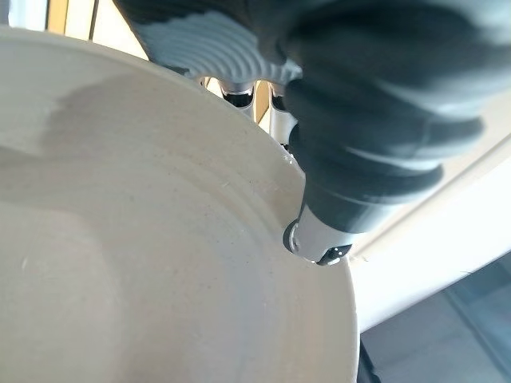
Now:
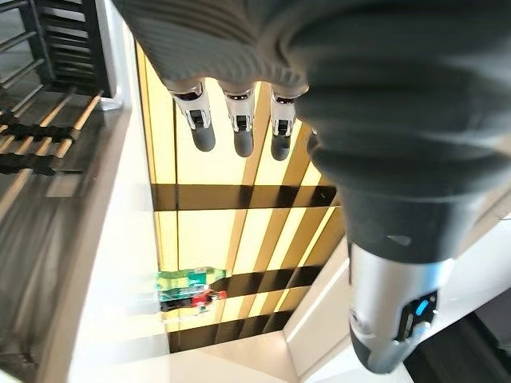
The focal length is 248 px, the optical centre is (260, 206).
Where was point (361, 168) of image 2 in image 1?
on the gripper
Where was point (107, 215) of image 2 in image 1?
out of view
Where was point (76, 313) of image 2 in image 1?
out of view
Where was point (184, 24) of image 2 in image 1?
on the gripper
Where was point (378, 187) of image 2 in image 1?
on the gripper
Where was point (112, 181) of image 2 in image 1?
out of view
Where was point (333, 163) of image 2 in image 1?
on the gripper
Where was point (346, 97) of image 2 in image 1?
on the gripper
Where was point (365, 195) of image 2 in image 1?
on the gripper
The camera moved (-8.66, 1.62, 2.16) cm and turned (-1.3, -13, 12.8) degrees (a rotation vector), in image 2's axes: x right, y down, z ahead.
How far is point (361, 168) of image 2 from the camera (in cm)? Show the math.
Same point in image 1: it moves with the camera, so can't triangulate
Estimated depth ~ 6.4 cm
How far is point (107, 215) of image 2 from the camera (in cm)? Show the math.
Same point in image 1: out of view, so can't triangulate
Estimated depth ~ 22.8 cm
